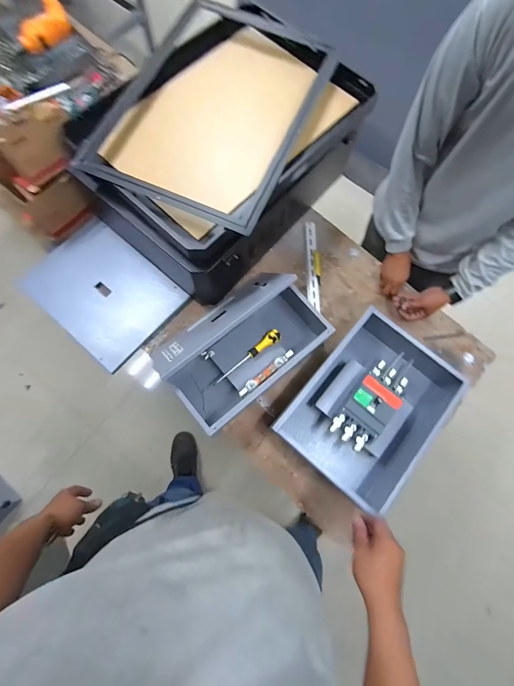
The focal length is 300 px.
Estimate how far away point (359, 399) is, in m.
0.715
